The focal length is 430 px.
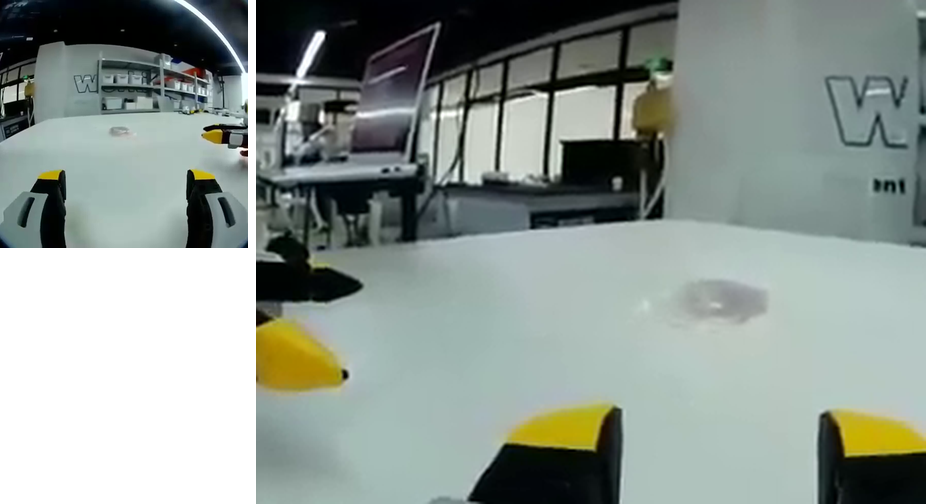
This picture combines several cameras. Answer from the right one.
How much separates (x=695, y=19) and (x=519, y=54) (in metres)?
2.92

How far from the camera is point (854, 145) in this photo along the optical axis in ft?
7.40

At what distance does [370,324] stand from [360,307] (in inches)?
2.00

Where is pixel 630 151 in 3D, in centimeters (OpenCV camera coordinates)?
(26.1, -68.7, 289.1)

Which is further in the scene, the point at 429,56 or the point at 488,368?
the point at 429,56

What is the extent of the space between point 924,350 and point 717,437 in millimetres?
212

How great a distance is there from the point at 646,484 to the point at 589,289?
326 mm

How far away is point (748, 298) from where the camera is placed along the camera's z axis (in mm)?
425

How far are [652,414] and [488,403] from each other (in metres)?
0.10

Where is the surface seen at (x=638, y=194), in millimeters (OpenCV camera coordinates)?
(326, -397, 2931)

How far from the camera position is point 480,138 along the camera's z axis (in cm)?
548.1

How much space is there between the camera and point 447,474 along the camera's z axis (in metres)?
0.17

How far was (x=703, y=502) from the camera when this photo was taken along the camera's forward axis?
0.15 m

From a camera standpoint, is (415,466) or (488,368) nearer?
(415,466)

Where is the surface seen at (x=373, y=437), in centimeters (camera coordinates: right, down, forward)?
(-12.3, 9.7, 19.3)

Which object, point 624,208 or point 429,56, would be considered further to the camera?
point 624,208

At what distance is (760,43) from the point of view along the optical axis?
2.47m

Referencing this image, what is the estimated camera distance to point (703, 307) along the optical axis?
416 millimetres

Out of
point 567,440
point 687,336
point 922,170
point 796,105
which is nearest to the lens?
point 567,440

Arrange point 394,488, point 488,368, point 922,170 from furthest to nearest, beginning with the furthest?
point 922,170, point 488,368, point 394,488

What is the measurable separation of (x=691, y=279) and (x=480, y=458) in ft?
1.30

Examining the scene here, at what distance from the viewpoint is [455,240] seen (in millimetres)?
796

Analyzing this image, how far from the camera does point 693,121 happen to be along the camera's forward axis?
2.84 metres
